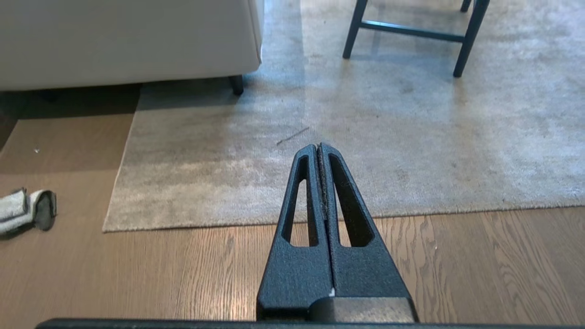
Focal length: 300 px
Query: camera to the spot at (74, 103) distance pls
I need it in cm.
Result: Approximately 99.1cm
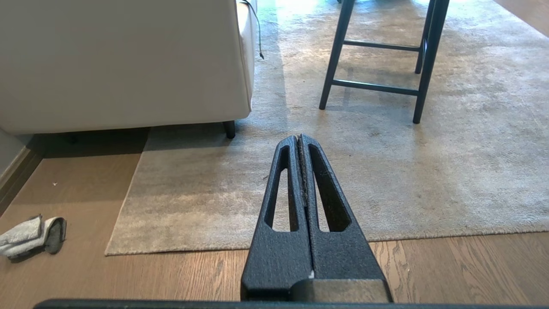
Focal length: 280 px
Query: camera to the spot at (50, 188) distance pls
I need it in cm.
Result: Approximately 96.4cm
